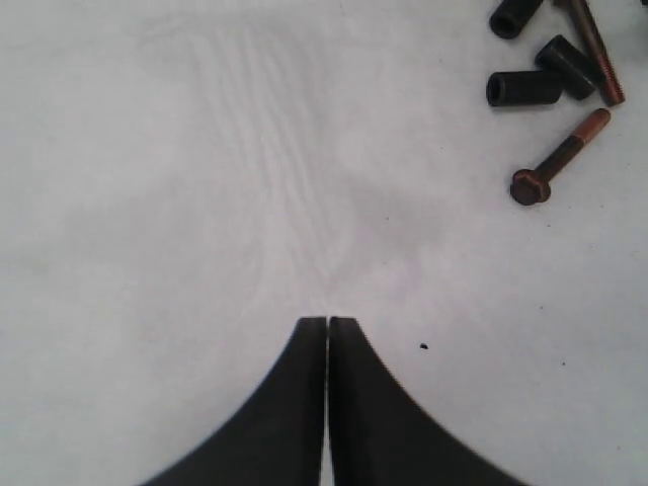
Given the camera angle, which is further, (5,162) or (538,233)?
(538,233)

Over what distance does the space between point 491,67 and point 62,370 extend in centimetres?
26.2

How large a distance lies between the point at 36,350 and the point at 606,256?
0.934 feet

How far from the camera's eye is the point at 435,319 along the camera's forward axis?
251 millimetres

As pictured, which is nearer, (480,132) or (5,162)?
(5,162)

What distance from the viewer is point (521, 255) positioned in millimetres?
265

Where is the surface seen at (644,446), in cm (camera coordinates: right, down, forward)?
(16.5, 11.6, 26.0)

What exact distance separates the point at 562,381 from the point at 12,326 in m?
0.262

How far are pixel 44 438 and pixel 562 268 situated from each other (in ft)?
0.852

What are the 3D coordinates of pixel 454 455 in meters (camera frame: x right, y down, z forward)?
(0.017, 0.030, 0.065)

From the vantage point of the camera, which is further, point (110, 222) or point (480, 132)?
point (480, 132)

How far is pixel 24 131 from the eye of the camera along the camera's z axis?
230mm

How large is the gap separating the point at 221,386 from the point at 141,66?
157 millimetres

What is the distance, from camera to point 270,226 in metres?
0.244

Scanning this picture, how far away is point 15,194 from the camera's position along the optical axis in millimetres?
226

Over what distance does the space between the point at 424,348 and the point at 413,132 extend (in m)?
0.112

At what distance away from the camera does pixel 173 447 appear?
22.1 cm

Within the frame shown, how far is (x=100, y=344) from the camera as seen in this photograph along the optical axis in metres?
0.223

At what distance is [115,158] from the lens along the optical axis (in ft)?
0.774

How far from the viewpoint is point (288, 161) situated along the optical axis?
0.822 ft

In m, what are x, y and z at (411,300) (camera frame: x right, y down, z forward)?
(0.043, 0.040, 0.251)
